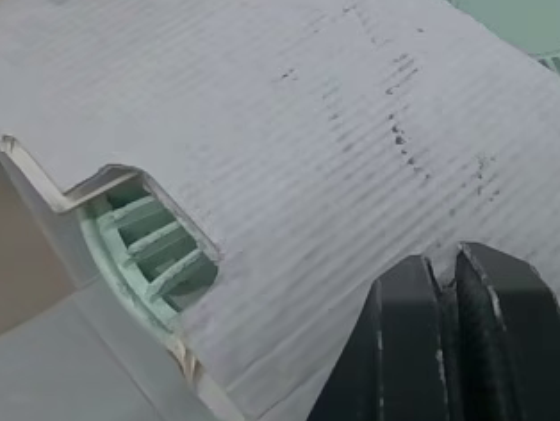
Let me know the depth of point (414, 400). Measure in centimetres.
6.5 centimeters
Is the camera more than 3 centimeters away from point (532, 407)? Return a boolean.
True
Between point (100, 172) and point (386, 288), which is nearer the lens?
Point (386, 288)
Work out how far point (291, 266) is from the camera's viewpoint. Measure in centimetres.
10.7 centimeters
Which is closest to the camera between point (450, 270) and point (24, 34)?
Point (450, 270)
